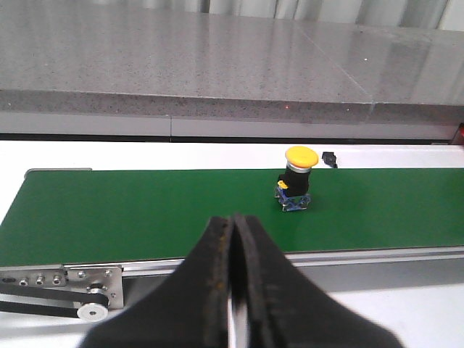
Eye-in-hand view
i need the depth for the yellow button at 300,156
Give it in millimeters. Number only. 406
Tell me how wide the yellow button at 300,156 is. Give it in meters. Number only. 0.036
